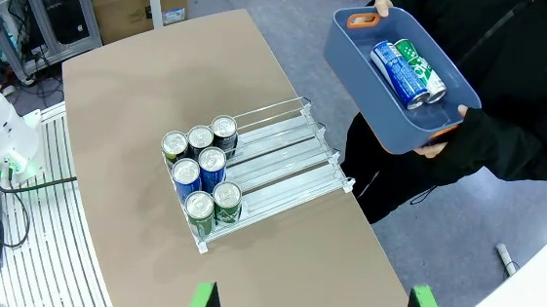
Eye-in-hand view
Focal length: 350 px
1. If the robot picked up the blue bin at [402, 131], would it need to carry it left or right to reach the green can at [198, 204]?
Left
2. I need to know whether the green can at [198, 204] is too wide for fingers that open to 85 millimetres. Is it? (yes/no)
No
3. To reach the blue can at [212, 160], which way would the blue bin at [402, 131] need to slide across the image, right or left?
Left
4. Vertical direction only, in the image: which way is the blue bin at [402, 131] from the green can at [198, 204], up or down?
Up
